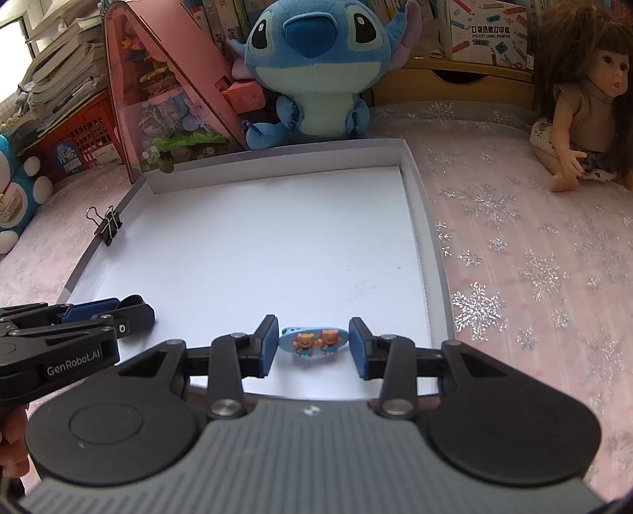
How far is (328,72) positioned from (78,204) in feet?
1.43

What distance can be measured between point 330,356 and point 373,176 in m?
0.18

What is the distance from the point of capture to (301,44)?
0.21 metres

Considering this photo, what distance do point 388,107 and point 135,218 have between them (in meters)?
0.34

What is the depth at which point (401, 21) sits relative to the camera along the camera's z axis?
0.25 meters

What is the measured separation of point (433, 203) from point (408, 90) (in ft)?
0.61

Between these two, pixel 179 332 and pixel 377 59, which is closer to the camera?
pixel 179 332

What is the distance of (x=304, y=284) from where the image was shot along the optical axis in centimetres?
20.6

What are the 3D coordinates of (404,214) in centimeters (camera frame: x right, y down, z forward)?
(7.6, -3.1, 23.3)

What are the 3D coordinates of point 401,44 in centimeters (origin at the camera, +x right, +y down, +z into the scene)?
(10.1, -23.4, 26.2)

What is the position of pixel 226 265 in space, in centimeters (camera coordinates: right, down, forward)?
(-6.9, 1.1, 22.9)

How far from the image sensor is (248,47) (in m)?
0.25

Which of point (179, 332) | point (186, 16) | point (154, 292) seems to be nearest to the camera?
point (179, 332)

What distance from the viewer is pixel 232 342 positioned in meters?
0.09

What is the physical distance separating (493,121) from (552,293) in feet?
0.83

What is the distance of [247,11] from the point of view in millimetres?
301

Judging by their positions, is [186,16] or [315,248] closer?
[315,248]

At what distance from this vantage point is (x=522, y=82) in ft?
0.89

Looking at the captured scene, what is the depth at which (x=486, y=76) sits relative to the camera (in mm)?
287

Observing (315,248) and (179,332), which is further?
(315,248)

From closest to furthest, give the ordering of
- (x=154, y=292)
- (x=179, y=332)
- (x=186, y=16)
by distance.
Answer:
1. (x=179, y=332)
2. (x=154, y=292)
3. (x=186, y=16)

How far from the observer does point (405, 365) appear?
75 mm

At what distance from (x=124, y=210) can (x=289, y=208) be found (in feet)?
0.62
